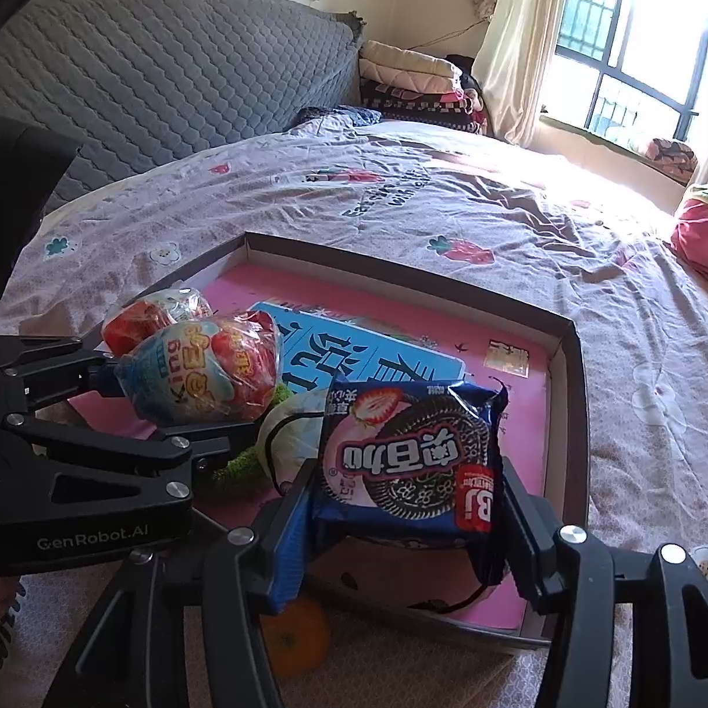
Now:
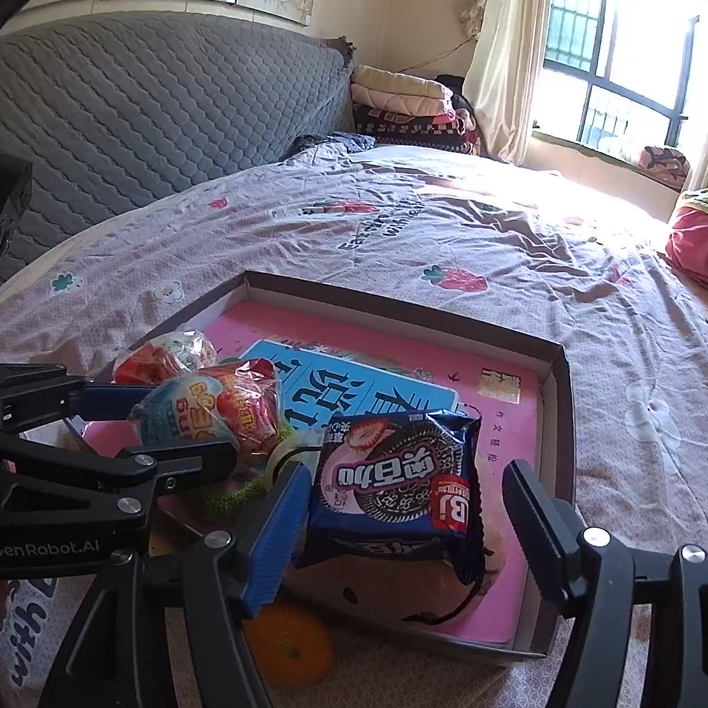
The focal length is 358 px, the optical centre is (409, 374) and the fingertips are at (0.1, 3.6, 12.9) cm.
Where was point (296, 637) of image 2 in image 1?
[291, 623]
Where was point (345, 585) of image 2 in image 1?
[344, 570]
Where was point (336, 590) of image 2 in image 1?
[335, 575]
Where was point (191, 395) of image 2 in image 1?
[184, 336]
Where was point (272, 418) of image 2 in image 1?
[270, 368]
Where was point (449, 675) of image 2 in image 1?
[453, 663]
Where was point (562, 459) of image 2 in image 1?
[574, 437]
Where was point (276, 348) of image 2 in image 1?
[274, 310]
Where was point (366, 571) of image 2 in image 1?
[367, 556]
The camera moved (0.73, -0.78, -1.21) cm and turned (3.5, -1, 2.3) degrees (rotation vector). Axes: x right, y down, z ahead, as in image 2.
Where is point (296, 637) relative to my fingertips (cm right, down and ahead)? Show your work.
Same point in image 1: (291, 623)
Lens distortion: too large to triangulate
Depth by eye ≈ 10.2 cm
Right of the camera ≈ -4.2 cm
Down from the camera ≈ 9.8 cm
From the fingertips = (right, down, depth) - fingertips = (-4.2, 9.8, 10.2) - (0.1, 3.6, 12.9) = (-4.3, 6.2, -2.7) cm
Is that point where the fingertips would close? no
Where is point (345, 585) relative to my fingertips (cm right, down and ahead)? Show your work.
Same point in image 1: (344, 570)
Lens distortion: too large to triangulate
Depth by eye ≈ 11.4 cm
Right of the camera ≈ -2.4 cm
Down from the camera ≈ 7.8 cm
From the fingertips = (right, down, depth) - fingertips = (-2.4, 7.8, 11.4) - (0.1, 3.6, 12.9) = (-2.5, 4.2, -1.5) cm
Is that point where the fingertips would close? no
